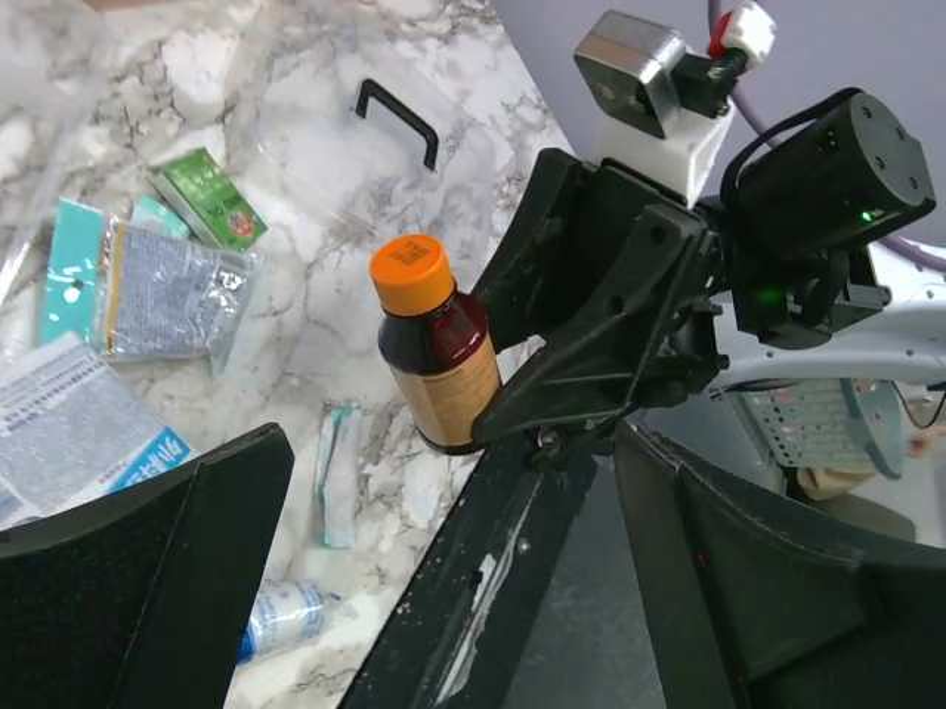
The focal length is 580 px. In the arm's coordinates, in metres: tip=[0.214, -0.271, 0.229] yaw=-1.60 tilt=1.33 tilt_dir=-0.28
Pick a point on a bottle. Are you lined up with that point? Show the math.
Bottle: pixel (435, 343)
Going straight down, the gripper lands at: (154, 503)
Error right in the image ≈ 0.034 m
Error up in the image ≈ 0.048 m
Image right, in the arm's axes = (cos(yaw), sin(yaw)) = (cos(-1.60), sin(-1.60)) = (-0.029, -1.000)
Image up, in the arm's axes = (-sin(yaw), cos(yaw)) = (1.000, -0.029)
Move = error right × image right + error up × image up = 0.034 × (-0.029, -1.000) + 0.048 × (1.000, -0.029) = (0.047, -0.035) m
Target = tip + move = (0.214, -0.271) + (0.047, -0.035) = (0.261, -0.306) m
Length of the move = √(0.047² + (-0.035)²) = 0.059 m
Lined up (within 0.02 m)? 0.059 ≥ 0.02, so no
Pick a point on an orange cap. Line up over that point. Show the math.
Orange cap: pixel (411, 273)
Going straight down, the gripper lands at: (154, 503)
Error right in the image ≈ 0.013 m
Error up in the image ≈ 0.064 m
Image right, in the arm's axes = (cos(yaw), sin(yaw)) = (cos(-1.60), sin(-1.60)) = (-0.029, -1.000)
Image up, in the arm's axes = (-sin(yaw), cos(yaw)) = (1.000, -0.029)
Move = error right × image right + error up × image up = 0.013 × (-0.029, -1.000) + 0.064 × (1.000, -0.029) = (0.064, -0.015) m
Target = tip + move = (0.214, -0.271) + (0.064, -0.015) = (0.278, -0.286) m
Length of the move = √(0.064² + (-0.015)²) = 0.066 m
Lined up before the move (within 0.02 m)? 0.066 ≥ 0.02, so no
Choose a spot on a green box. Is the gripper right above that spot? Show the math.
Green box: pixel (195, 185)
Going straight down, the gripper lands at: (154, 503)
Error right in the image ≈ -0.018 m (measured parallel to the ground, though from here the point appears right of the landing spot)
Error up in the image ≈ 0.169 m
Image right, in the arm's axes = (cos(yaw), sin(yaw)) = (cos(-1.60), sin(-1.60)) = (-0.029, -1.000)
Image up, in the arm's axes = (-sin(yaw), cos(yaw)) = (1.000, -0.029)
Move = error right × image right + error up × image up = -0.018 × (-0.029, -1.000) + 0.169 × (1.000, -0.029) = (0.170, 0.013) m
Target = tip + move = (0.214, -0.271) + (0.170, 0.013) = (0.384, -0.258) m
Length of the move = √(0.170² + 0.013²) = 0.170 m
Lined up (within 0.02 m)? 0.170 ≥ 0.02, so no
